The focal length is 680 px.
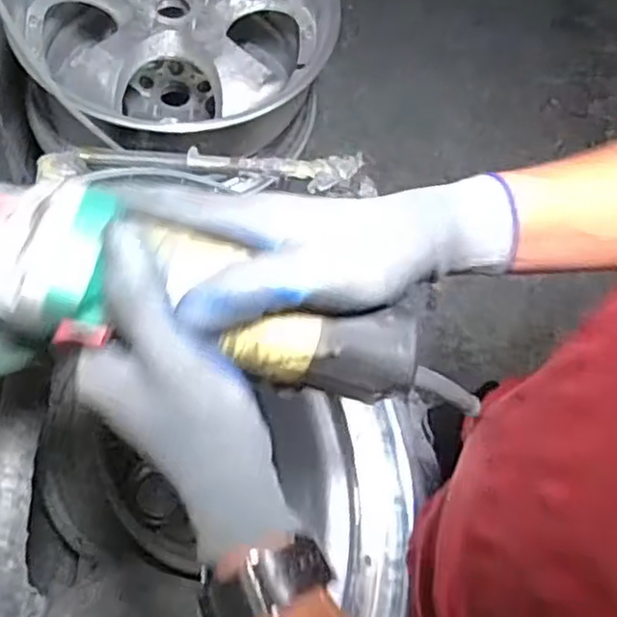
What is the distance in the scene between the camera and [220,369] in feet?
1.094

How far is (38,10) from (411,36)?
110.4 cm

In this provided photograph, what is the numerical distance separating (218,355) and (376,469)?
1.058 feet

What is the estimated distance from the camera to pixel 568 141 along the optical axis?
1.778m

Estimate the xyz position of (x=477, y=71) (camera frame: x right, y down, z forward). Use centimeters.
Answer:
(43.8, -62.3, 175.8)

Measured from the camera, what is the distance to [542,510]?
0.337m

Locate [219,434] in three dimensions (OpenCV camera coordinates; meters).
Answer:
(-0.045, 0.056, 0.341)

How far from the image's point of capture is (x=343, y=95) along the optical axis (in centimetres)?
164.6

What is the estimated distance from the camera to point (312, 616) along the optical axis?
13.09 inches

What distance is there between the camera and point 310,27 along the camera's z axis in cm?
98.3

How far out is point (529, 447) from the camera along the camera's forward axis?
14.41 inches

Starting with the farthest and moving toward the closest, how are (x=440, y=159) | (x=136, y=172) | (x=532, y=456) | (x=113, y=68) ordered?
(x=440, y=159), (x=113, y=68), (x=136, y=172), (x=532, y=456)

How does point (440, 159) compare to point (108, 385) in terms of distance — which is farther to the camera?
point (440, 159)

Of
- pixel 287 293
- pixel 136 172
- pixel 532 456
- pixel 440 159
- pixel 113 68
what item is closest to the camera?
pixel 287 293

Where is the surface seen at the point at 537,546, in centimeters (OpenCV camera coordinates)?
(9.1, 9.2, 33.5)

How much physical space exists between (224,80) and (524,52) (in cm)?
118.5

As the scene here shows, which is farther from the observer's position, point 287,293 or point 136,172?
point 136,172

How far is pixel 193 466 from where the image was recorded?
1.123 feet

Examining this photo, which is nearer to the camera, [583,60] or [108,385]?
[108,385]

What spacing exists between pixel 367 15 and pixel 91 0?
979mm

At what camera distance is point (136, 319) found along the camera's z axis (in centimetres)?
32.8

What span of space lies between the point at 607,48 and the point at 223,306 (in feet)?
5.985

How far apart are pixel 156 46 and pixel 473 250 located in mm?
679
